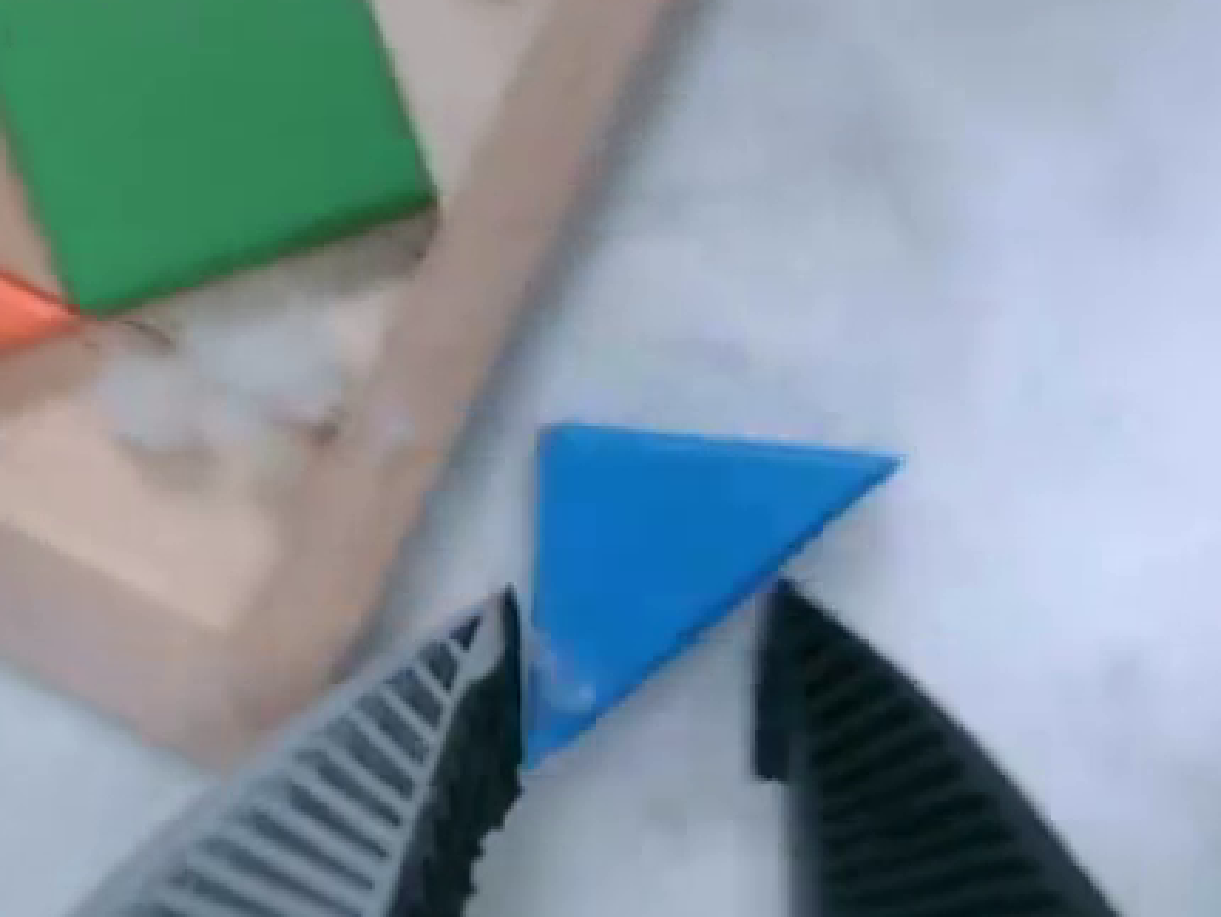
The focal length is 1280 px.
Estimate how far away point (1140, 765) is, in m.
0.127
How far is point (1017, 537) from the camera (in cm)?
12.5
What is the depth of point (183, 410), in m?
0.128
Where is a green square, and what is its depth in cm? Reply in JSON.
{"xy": [185, 55], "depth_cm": 11.9}
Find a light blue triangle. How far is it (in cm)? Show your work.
Location: (668, 540)
Edge pixels: (561, 423), (718, 620)
Apparent size = sqrt((718 - 561)**2 + (620 - 423)**2) = 252 px
Actual size ~ 2.3 cm
Distance from the camera = focal length * actual size / apparent size = 1280 * 2.3 / 252 = 11.7 cm
